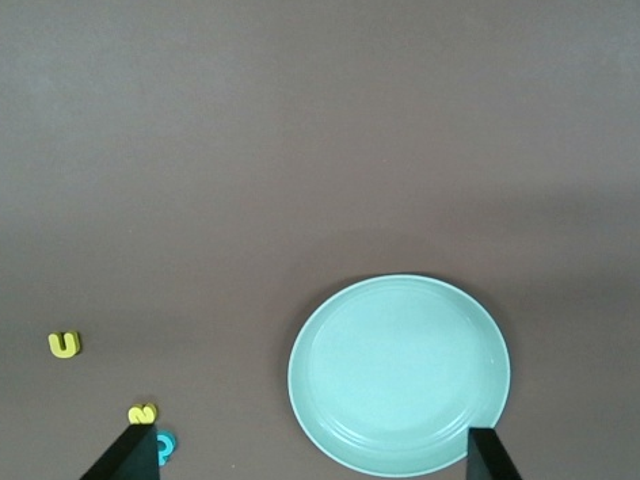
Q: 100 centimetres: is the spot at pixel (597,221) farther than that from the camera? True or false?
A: False
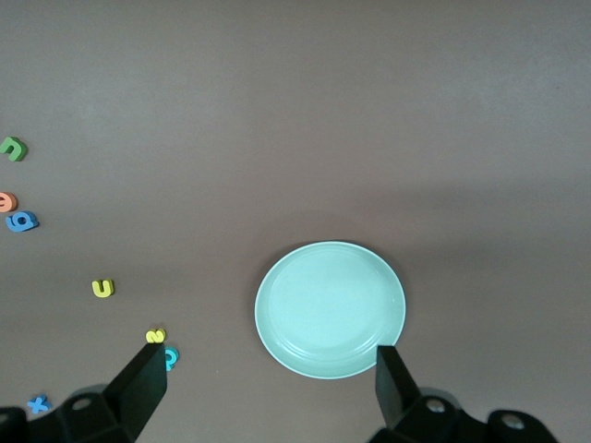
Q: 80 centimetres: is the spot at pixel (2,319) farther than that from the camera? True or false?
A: False
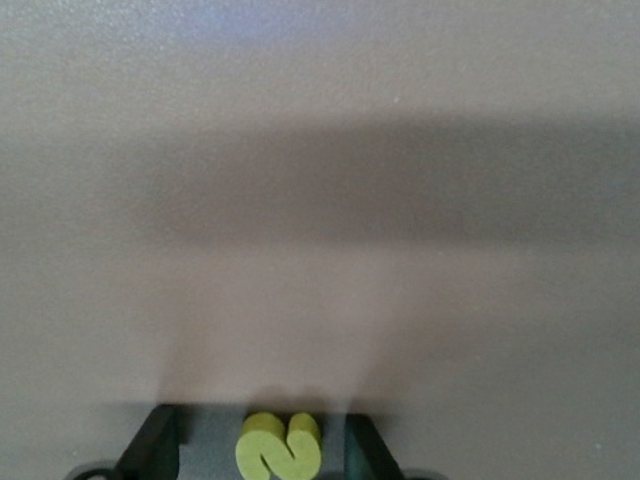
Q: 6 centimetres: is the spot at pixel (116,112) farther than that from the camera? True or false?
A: True
